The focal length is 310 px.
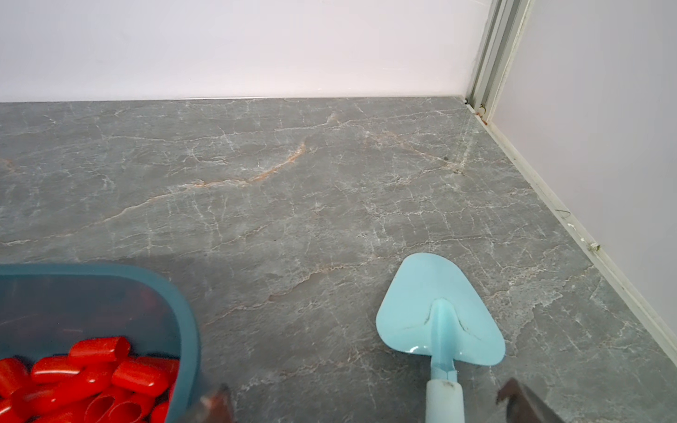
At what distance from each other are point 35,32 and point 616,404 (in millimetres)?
572

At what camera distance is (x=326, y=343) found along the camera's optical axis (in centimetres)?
18.7

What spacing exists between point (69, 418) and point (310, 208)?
179mm

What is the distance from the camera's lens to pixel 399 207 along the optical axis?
272mm

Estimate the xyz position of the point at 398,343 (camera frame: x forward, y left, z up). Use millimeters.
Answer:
(162, -33, -66)

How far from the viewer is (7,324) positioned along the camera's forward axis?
0.166 m

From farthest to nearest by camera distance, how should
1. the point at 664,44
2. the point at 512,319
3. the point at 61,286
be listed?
the point at 664,44
the point at 512,319
the point at 61,286

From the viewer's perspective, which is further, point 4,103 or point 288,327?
point 4,103

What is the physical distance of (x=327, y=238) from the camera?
24.7cm

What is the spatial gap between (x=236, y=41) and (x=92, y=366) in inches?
13.05

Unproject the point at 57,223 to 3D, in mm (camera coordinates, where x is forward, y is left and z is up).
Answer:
(258, 211, -9)

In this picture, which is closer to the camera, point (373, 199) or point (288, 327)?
point (288, 327)

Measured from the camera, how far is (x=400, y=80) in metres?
0.425

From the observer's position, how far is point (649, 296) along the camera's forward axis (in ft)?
0.695

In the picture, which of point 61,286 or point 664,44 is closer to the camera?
point 61,286

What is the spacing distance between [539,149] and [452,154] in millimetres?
102

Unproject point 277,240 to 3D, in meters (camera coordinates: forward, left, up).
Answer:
(0.245, 0.046, -0.021)

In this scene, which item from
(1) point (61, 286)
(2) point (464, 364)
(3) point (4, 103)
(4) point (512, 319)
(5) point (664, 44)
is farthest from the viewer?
(3) point (4, 103)

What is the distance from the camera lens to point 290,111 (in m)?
0.388

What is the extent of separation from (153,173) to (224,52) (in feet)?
0.545

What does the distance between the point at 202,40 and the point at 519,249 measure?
0.385 metres

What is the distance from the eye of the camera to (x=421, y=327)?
0.539 feet

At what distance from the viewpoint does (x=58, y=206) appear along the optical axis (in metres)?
0.270
